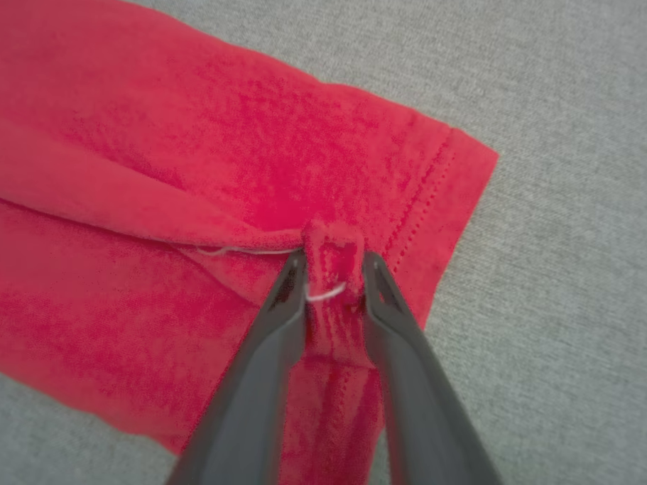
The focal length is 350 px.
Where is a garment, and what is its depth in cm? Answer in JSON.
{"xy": [99, 145], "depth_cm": 12.0}
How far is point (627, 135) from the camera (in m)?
0.136
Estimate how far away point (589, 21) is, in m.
0.156
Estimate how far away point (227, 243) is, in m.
0.106
